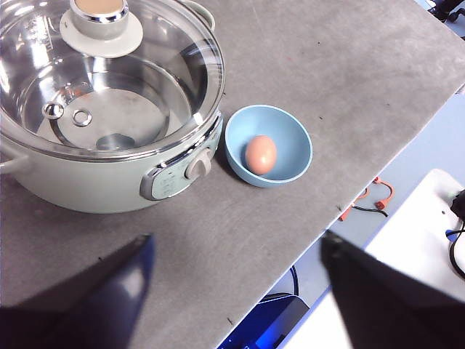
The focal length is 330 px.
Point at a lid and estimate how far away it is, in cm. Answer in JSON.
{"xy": [76, 105], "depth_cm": 40.2}
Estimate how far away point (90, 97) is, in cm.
41.1
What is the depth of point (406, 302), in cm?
7.9
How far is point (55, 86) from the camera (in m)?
0.387
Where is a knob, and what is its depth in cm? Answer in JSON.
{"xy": [199, 167], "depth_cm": 33.9}
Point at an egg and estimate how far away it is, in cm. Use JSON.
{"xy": [260, 150], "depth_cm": 44.3}
